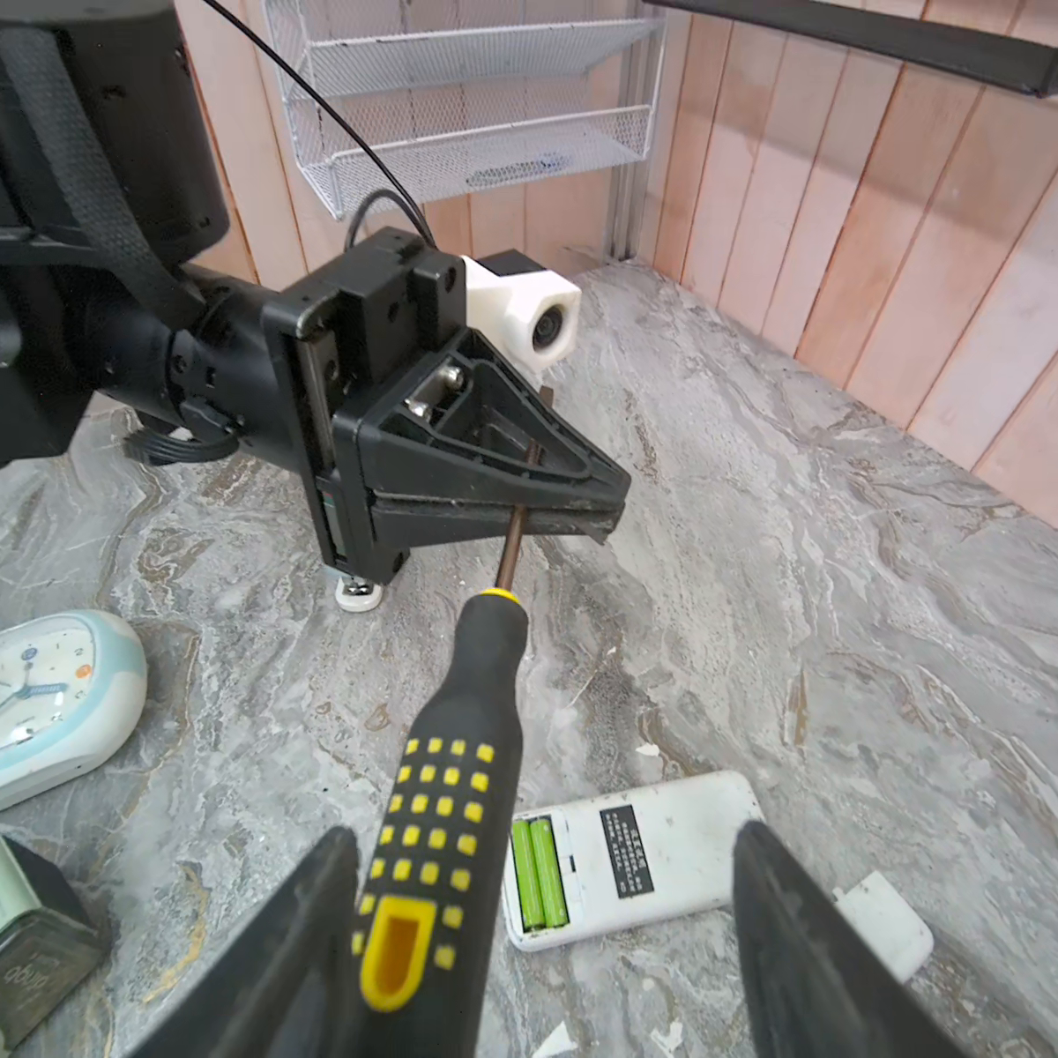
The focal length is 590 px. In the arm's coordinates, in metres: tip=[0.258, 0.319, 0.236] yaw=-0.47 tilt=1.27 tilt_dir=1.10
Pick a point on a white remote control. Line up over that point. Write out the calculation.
White remote control: at (661, 851)
Going straight down, the gripper lands at: (525, 1049)
Error right in the image ~ 0.064 m
Error up in the image ~ 0.066 m
Image right, in the arm's axes = (cos(yaw), sin(yaw)) = (cos(-0.47), sin(-0.47)) = (0.892, -0.453)
Image up, in the arm's axes = (-sin(yaw), cos(yaw)) = (0.453, 0.892)
Move = error right * image right + error up * image up = 0.064 * (0.892, -0.453) + 0.066 * (0.453, 0.892) = (0.087, 0.030) m
Goal = tip + move = (0.258, 0.319) + (0.087, 0.030) = (0.345, 0.349) m
Length of the move = sqrt(0.087**2 + 0.030**2) = 0.092 m
Lined up before moving (within 0.02 m)? 0.092 >= 0.02, so no
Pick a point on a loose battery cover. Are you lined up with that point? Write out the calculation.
Loose battery cover: at (878, 920)
Going straight down, the gripper lands at: (525, 1049)
Error right in the image ~ 0.165 m
Error up in the image ~ 0.042 m
Image right, in the arm's axes = (cos(yaw), sin(yaw)) = (cos(-0.47), sin(-0.47)) = (0.892, -0.453)
Image up, in the arm's axes = (-sin(yaw), cos(yaw)) = (0.453, 0.892)
Move = error right * image right + error up * image up = 0.165 * (0.892, -0.453) + 0.042 * (0.453, 0.892) = (0.166, -0.037) m
Goal = tip + move = (0.258, 0.319) + (0.166, -0.037) = (0.424, 0.282) m
Length of the move = sqrt(0.166**2 + (-0.037)**2) = 0.170 m
Lined up (within 0.02 m)? 0.170 >= 0.02, so no
